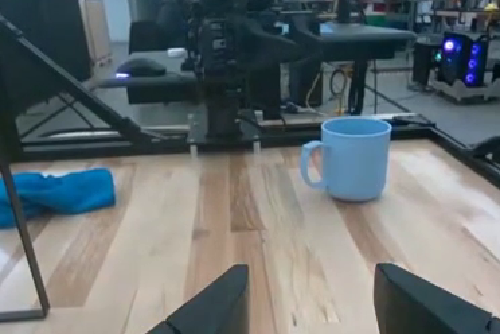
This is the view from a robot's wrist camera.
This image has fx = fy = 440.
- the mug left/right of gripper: right
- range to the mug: 51 cm
